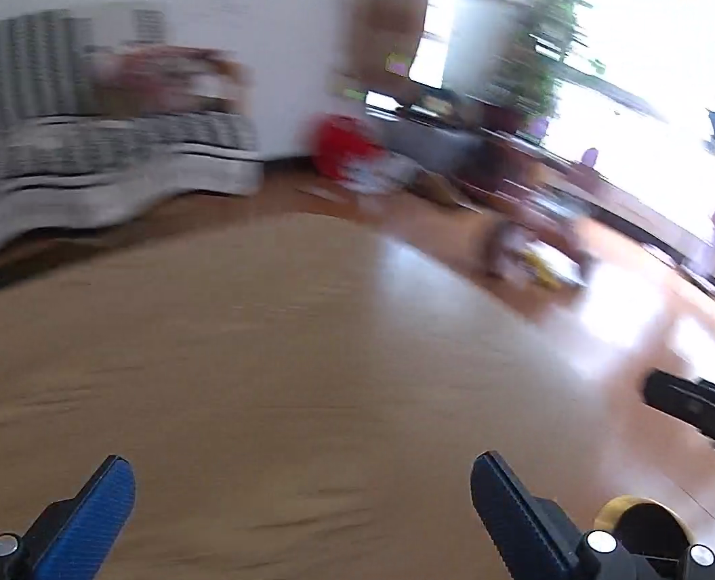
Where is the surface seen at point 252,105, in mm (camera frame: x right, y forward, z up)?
(-490, 1901, 935)

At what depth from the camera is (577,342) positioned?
131.4 cm

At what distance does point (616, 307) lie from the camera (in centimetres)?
163.2

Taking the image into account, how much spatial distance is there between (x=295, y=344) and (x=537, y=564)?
307mm

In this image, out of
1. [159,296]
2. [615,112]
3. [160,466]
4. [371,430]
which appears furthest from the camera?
[615,112]

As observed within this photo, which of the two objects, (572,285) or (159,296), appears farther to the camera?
(572,285)

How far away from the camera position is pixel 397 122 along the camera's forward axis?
8.442ft

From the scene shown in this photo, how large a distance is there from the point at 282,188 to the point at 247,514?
6.442 feet

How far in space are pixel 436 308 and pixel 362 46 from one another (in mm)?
2199

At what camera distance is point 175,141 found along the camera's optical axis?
943mm

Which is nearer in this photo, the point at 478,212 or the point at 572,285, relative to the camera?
the point at 572,285

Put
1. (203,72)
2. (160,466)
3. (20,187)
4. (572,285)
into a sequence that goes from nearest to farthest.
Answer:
(160,466) < (20,187) < (203,72) < (572,285)

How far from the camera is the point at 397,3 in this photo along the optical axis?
1.88 meters

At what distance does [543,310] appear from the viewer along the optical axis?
1.45 m

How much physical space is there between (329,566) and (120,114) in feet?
4.50

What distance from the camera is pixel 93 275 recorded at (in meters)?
0.40

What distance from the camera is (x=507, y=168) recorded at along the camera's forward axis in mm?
2259

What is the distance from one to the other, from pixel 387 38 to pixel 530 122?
3.101ft

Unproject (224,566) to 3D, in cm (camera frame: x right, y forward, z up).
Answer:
(-7.0, 18.5, -15.2)

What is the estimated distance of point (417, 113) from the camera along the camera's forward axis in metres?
2.56

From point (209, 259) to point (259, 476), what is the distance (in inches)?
11.43

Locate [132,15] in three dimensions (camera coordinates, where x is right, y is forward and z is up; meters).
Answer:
(-0.763, 1.129, 1.053)

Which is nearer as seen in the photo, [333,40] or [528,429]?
[528,429]
